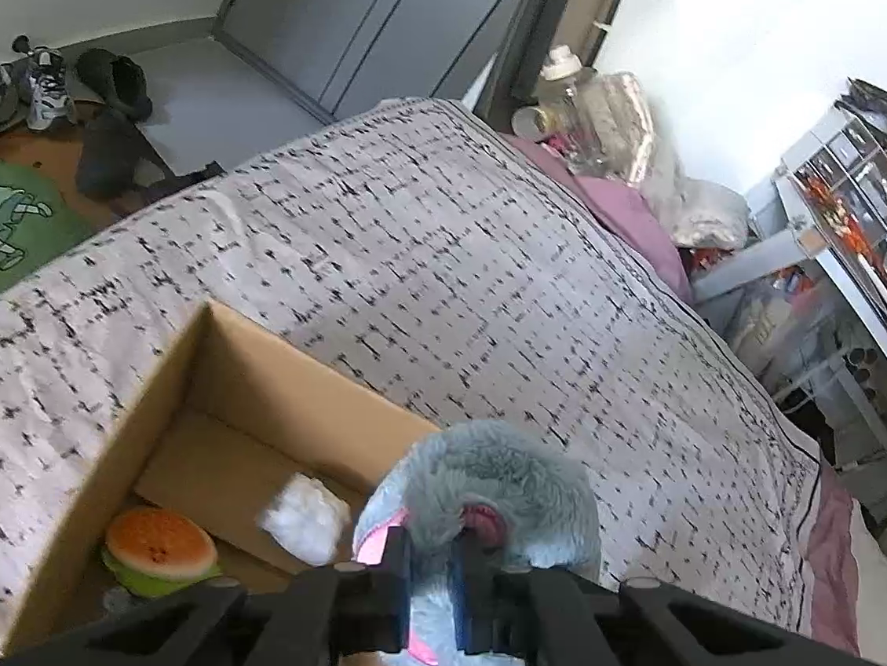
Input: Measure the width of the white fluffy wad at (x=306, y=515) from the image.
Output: 4.6 cm
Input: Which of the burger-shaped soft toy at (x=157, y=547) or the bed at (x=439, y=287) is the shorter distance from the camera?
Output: the burger-shaped soft toy
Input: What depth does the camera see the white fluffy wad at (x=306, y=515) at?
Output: 30.5 cm
